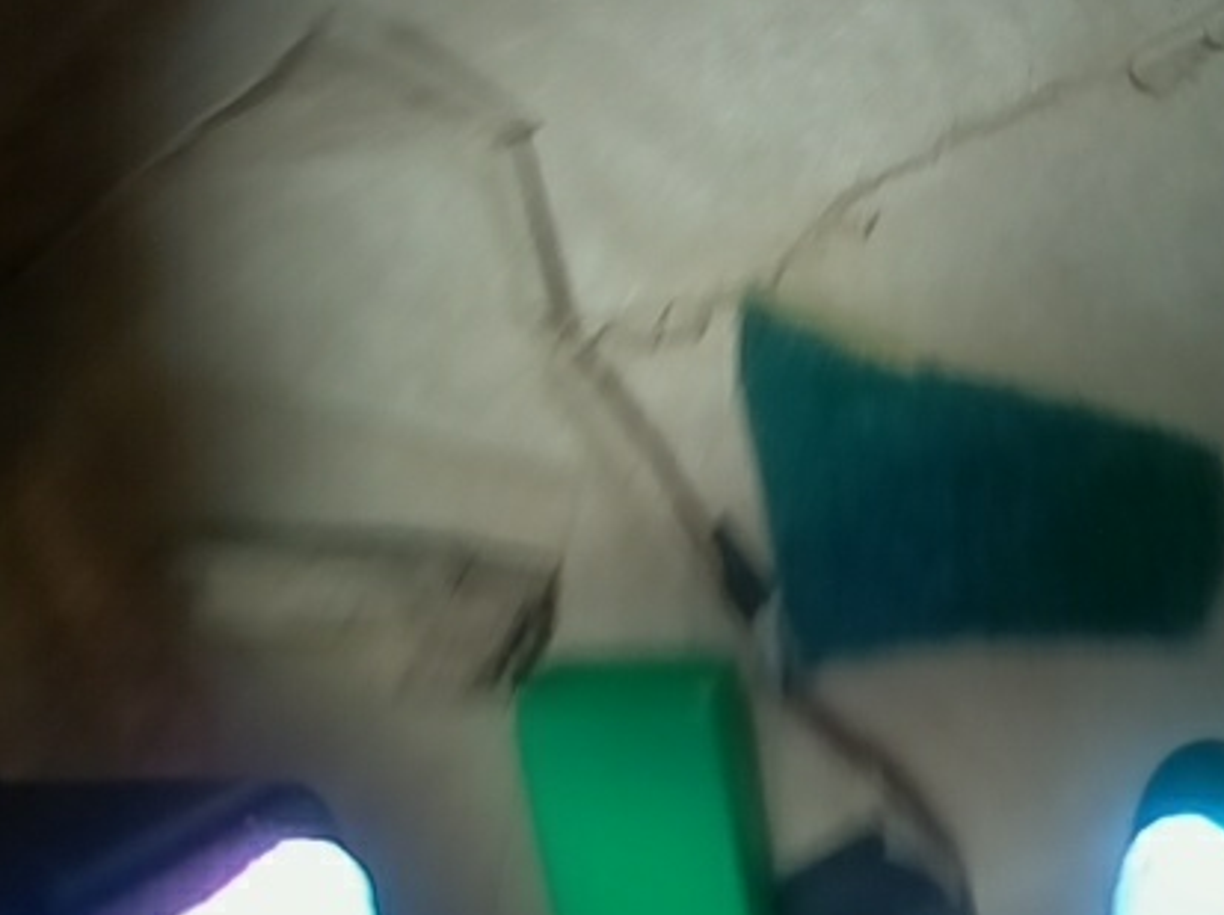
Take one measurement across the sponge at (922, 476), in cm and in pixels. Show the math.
True span ≈ 4.8 cm
Edges: (764, 488), (1216, 454)
Span in pixels = √((1216 − 764)² + (488 − 454)²) = 453 px
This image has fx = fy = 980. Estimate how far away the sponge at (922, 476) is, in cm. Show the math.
Depth = focal length × true span / span in pixels = 980 × 4.8 / 453 = 10.4 cm
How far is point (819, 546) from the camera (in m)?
0.110
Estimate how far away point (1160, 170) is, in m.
0.118
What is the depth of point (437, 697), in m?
0.153
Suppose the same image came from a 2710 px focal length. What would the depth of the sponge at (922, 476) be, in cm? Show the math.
Depth = focal length × true span / span in pixels = 2710 × 4.8 / 453 = 28.7 cm
